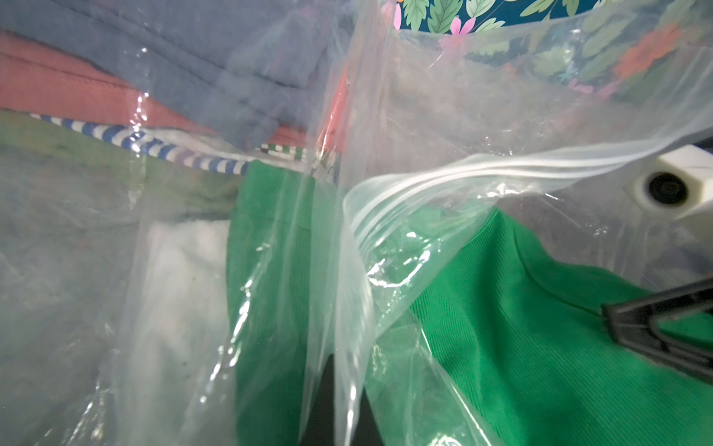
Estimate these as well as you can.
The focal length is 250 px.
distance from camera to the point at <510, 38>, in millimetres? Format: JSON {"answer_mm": 405}
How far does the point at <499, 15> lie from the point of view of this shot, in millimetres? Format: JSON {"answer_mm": 382}
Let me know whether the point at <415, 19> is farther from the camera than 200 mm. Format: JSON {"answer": true}
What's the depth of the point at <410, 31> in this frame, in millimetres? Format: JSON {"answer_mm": 386}
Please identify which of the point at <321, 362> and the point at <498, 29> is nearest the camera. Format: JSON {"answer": "point at <321, 362>"}
